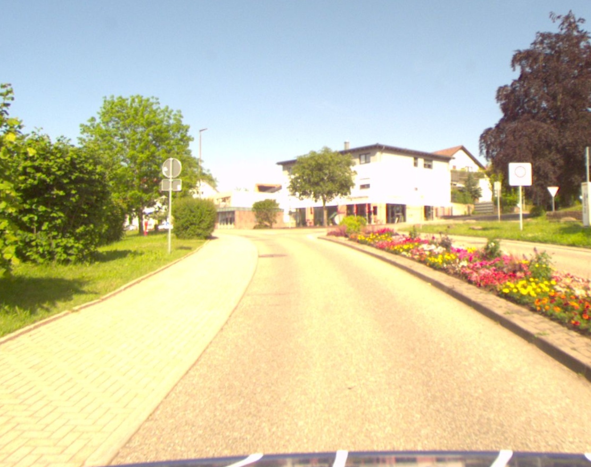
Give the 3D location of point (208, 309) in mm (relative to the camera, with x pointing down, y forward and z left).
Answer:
(1268, 8469, 1389)

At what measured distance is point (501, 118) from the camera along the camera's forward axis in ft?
137

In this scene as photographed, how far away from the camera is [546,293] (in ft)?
21.5

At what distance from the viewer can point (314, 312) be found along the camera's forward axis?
7.87 m

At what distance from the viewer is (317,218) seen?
53.2m

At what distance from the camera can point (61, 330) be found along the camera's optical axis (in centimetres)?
688

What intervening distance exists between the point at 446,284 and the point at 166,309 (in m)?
5.10

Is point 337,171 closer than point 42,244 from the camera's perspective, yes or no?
No

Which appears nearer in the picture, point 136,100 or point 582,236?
point 582,236

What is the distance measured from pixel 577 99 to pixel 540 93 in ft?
9.36

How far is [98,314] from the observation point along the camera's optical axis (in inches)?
313

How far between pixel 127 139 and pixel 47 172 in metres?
29.2

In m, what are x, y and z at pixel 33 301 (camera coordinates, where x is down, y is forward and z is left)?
(1.11, 8.74, 4.33)

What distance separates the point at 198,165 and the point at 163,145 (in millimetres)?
9697

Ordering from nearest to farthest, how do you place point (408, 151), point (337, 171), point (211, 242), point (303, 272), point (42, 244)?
point (42, 244), point (303, 272), point (211, 242), point (337, 171), point (408, 151)

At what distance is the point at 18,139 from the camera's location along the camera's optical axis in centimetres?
646

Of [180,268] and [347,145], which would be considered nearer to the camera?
[180,268]

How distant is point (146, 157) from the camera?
35.7 metres

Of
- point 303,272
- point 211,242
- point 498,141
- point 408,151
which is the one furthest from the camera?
point 408,151

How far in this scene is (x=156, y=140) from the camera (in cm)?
3909

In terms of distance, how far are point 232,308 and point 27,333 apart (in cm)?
306

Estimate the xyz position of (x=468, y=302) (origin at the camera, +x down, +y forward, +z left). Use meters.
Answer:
(1.08, 7.44, -2.77)

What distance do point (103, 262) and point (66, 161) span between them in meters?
2.93
